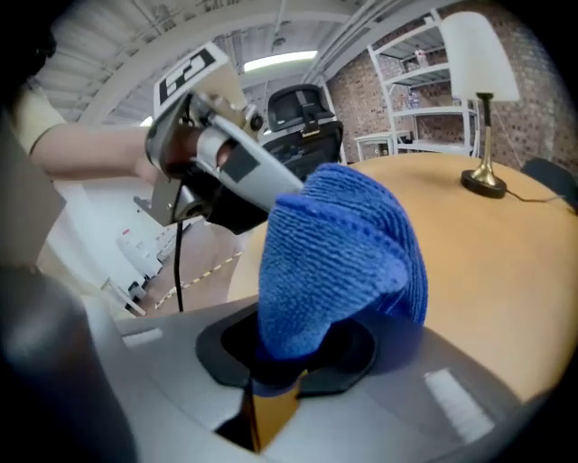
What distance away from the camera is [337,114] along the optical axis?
8.976 feet

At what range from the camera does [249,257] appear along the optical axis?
0.268 metres

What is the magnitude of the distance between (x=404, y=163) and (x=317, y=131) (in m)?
0.420

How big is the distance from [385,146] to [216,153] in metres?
3.021

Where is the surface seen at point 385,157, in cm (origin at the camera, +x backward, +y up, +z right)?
(-53.7, 33.6, 45.5)

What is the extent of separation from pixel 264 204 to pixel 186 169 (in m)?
0.078

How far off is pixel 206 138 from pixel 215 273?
1943mm

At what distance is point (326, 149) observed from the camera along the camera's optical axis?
725 mm

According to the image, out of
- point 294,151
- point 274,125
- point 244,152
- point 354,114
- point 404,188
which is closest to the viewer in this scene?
point 244,152

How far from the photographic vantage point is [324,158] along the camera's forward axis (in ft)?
2.558

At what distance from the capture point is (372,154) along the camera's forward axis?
2.359 m

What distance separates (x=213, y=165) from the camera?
0.265 ft

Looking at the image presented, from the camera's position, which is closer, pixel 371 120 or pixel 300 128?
pixel 300 128

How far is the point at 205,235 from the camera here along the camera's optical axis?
9.323 feet

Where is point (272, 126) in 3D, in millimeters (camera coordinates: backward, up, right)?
(-530, 458, -82)

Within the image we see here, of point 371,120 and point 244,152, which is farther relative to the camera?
point 371,120

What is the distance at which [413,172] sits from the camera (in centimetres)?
32.3

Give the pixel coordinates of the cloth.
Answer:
[339, 254]
